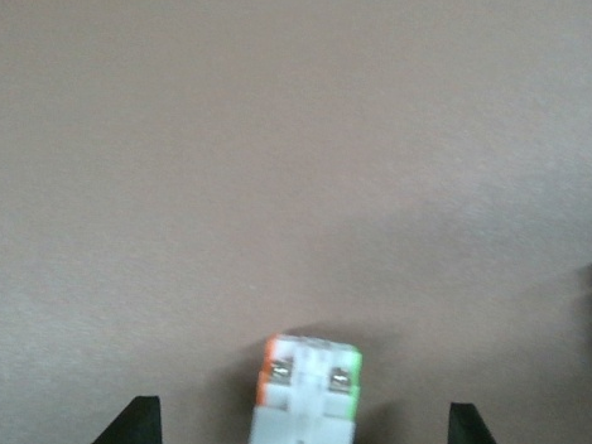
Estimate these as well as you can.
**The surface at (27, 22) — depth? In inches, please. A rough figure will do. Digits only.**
8

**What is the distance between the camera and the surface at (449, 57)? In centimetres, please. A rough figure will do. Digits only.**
19

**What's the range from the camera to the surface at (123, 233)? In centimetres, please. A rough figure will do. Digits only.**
19

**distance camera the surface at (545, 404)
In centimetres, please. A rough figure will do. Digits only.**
17

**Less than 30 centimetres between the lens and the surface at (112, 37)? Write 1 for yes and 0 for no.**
1

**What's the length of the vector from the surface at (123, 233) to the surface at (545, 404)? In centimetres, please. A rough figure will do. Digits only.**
17

